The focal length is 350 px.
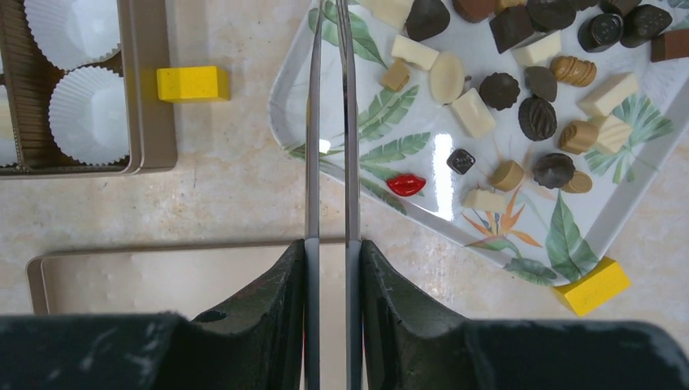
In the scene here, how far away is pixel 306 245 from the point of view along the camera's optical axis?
129 millimetres

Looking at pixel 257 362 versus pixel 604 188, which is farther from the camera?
pixel 604 188

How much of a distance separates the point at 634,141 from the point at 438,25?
0.193 m

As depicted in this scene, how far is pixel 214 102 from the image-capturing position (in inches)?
12.09

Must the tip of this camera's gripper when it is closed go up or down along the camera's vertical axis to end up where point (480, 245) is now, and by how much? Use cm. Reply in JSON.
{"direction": "down", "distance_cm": 2.1}

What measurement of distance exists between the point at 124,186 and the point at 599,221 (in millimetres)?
423

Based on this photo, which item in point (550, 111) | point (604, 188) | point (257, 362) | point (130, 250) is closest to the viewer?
point (257, 362)

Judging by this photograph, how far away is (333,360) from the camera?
330 millimetres

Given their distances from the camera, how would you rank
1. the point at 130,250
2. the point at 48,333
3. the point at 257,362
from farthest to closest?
the point at 130,250
the point at 257,362
the point at 48,333

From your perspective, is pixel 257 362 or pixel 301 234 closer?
pixel 257 362

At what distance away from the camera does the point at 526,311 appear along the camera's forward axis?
12.55 inches

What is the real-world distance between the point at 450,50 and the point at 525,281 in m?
0.212

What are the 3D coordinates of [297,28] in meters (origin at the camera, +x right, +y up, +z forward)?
(-0.040, 0.143, 0.296)

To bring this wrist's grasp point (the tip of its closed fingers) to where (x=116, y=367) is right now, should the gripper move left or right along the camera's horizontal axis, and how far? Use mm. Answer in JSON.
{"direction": "left", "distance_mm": 16}

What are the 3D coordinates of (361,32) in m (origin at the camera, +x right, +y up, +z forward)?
(0.014, 0.135, 0.288)

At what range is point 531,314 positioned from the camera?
319 mm

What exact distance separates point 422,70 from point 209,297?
27.8cm

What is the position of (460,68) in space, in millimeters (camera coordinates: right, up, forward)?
(89, 99, 268)

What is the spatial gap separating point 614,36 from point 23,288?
56.5cm

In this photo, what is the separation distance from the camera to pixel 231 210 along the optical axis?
319mm

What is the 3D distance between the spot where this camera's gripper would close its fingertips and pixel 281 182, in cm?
17.6

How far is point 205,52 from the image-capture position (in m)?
0.302

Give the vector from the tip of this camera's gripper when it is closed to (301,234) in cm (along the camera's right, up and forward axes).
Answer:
(-3.5, -1.3, 17.0)

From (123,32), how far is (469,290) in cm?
34.5

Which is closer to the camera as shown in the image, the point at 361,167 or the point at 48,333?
the point at 48,333

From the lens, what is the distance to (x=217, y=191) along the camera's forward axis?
1.040 ft

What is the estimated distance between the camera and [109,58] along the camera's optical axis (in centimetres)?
28.5
